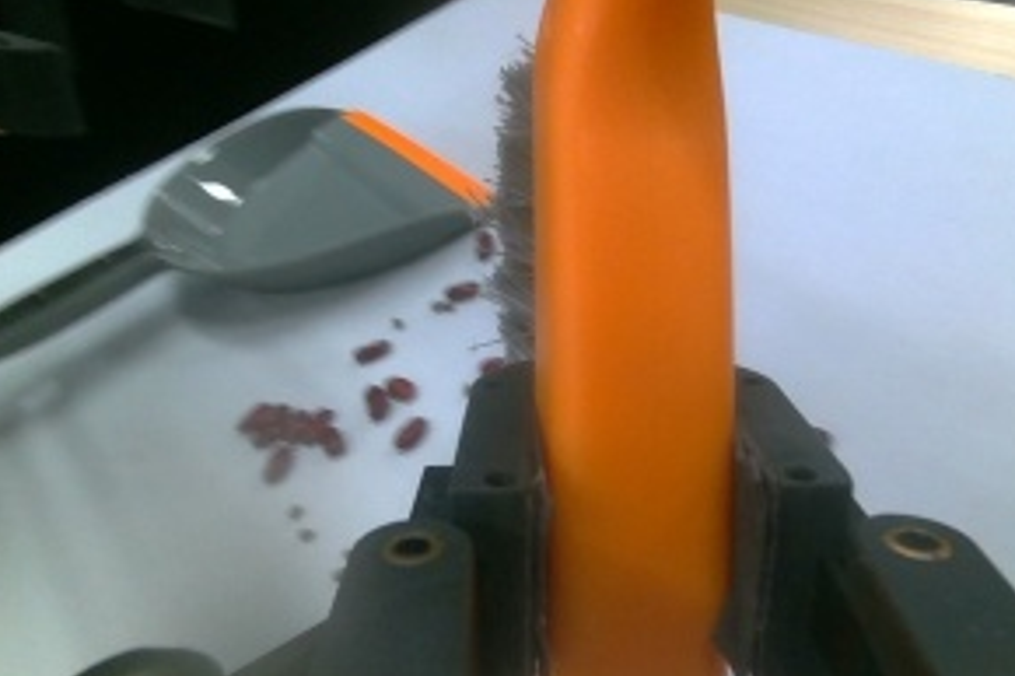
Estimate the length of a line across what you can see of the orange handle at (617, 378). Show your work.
True span ≈ 2.1 cm
Opposite edges: (537, 378), (733, 378)
Span in the image = 733 - 537 = 196 px
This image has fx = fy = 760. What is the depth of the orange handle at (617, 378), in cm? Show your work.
Distance = focal length × true span / span in the image = 760 × 2.1 / 196 = 8.1 cm
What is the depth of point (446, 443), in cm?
27.9
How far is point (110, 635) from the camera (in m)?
0.258
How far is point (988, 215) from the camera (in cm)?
28.7
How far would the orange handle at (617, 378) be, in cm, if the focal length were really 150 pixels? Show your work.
Distance = focal length × true span / span in the image = 150 × 2.1 / 196 = 1.6 cm
